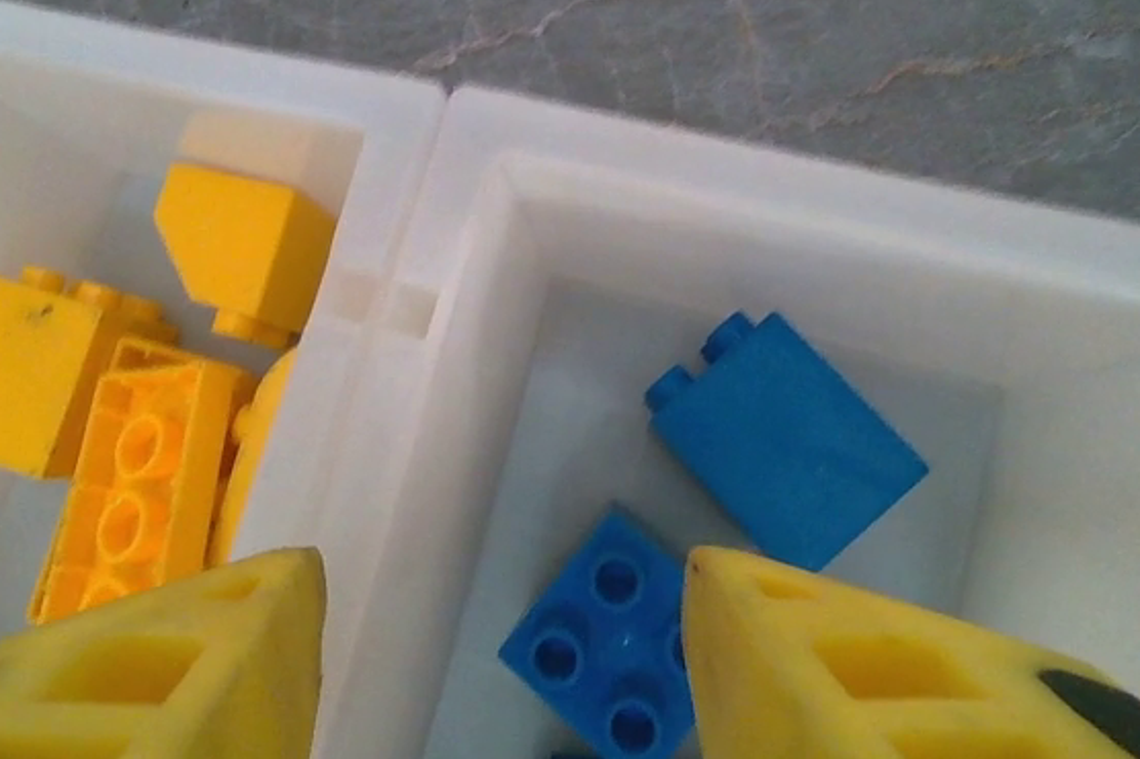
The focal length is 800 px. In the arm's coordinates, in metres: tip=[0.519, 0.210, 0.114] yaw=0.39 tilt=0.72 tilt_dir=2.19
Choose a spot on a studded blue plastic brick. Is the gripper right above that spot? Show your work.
Studded blue plastic brick: pixel (597, 649)
Going straight down, the gripper lands at: (560, 551)
Gap right in the picture ≈ 0.007 m
Gap up in the picture ≈ -0.016 m
Picture right, in the arm's axes = (cos(yaw), sin(yaw)) = (cos(0.39), sin(0.39)) = (0.925, 0.380)
Picture up, in the arm's axes = (-sin(yaw), cos(yaw)) = (-0.380, 0.925)
Move = gap right * picture right + gap up * picture up = 0.007 * (0.925, 0.380) + (-0.016) * (-0.380, 0.925) = (0.013, -0.012) m
New position = tip + move = (0.519, 0.210) + (0.013, -0.012) = (0.532, 0.198) m
Distance to move = sqrt(0.013^2 + (-0.012)^2) = 0.018 m
Lined up (within 0.02 m)? 0.018 < 0.02, so yes
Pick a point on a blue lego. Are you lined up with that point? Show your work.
Blue lego: pixel (774, 433)
Going straight down, the gripper lands at: (560, 551)
Gap right in the picture ≈ 0.038 m
Gap up in the picture ≈ 0.020 m
Picture right, in the arm's axes = (cos(yaw), sin(yaw)) = (cos(0.39), sin(0.39)) = (0.925, 0.380)
Picture up, in the arm's axes = (-sin(yaw), cos(yaw)) = (-0.380, 0.925)
Move = gap right * picture right + gap up * picture up = 0.038 * (0.925, 0.380) + 0.020 * (-0.380, 0.925) = (0.028, 0.033) m
New position = tip + move = (0.519, 0.210) + (0.028, 0.033) = (0.547, 0.243) m
Distance to move = sqrt(0.028^2 + 0.033^2) = 0.043 m
Lined up (within 0.02 m)? 0.043 >= 0.02, so no
